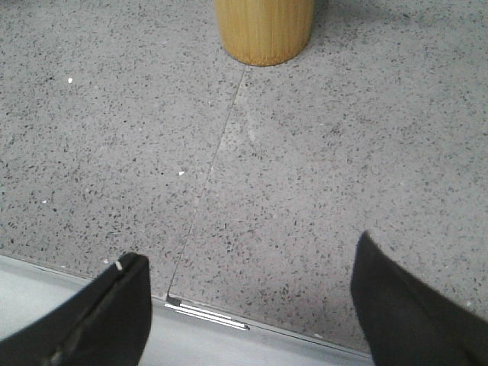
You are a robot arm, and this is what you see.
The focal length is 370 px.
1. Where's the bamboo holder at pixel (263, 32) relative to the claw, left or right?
right
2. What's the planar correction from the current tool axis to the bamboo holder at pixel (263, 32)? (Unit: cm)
right by 1.2, then up by 7.1
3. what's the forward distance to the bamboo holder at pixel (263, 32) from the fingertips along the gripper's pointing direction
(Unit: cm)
20.5
